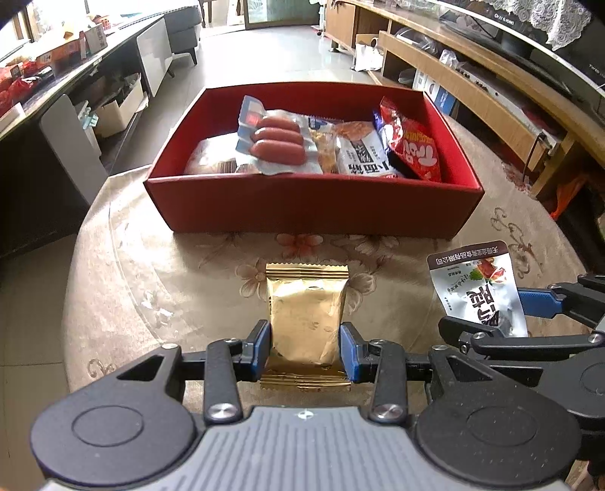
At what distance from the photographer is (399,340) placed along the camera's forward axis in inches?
7.82

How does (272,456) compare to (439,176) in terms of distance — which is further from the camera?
(439,176)

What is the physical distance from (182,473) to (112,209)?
31.7 cm

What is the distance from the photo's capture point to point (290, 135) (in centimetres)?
20.5

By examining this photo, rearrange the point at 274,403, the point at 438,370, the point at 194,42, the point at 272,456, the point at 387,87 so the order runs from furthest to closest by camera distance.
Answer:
1. the point at 194,42
2. the point at 387,87
3. the point at 274,403
4. the point at 438,370
5. the point at 272,456

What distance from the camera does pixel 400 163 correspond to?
219mm

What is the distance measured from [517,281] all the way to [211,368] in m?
0.280

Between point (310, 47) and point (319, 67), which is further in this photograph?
point (310, 47)

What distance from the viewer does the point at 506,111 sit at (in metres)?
0.354

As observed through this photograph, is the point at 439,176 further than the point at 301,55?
No

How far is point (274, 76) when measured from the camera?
105.0cm

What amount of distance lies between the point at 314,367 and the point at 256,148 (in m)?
0.153

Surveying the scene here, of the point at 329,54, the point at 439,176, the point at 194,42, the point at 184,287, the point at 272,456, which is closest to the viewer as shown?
the point at 272,456

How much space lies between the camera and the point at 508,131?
1.204ft

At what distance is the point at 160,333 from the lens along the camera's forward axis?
0.648ft

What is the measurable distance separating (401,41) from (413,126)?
0.610 metres

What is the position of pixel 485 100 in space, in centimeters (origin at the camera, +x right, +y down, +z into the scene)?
(34.7, -31.6, 39.2)

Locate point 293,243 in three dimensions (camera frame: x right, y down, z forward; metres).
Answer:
(-0.011, -0.017, 0.240)

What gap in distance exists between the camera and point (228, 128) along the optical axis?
31.7 centimetres

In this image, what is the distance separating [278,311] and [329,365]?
1.56 inches

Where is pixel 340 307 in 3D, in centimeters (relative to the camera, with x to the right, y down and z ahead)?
(1.9, 2.4, 15.0)

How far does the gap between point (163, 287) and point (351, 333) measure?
0.170 meters

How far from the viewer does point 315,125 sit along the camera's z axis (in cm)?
24.0
